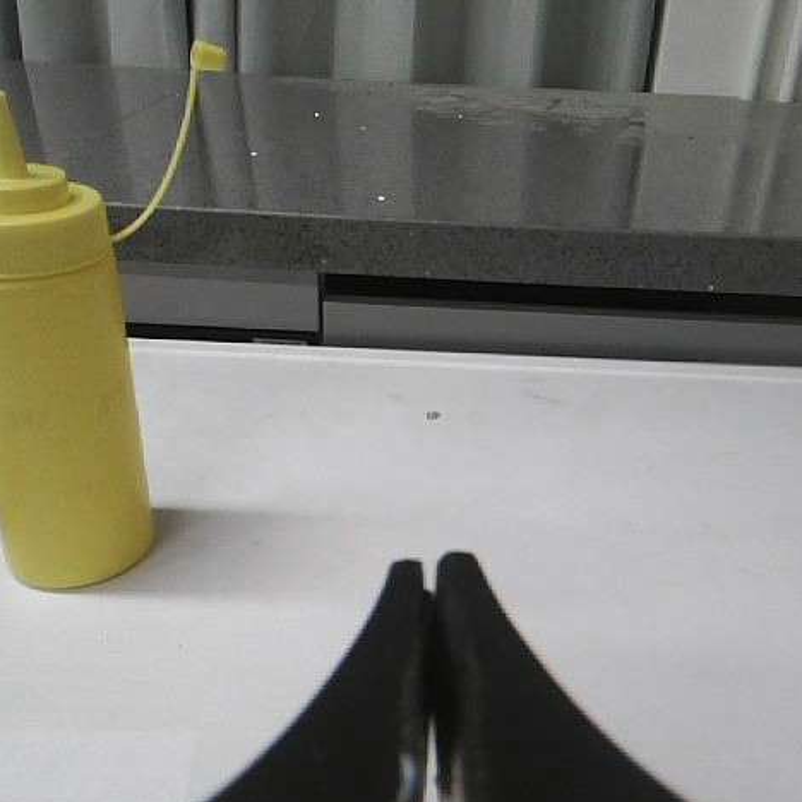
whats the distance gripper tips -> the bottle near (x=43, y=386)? 24.8 cm
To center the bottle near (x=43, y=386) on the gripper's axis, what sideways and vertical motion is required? left 14.8 cm and down 3.8 cm
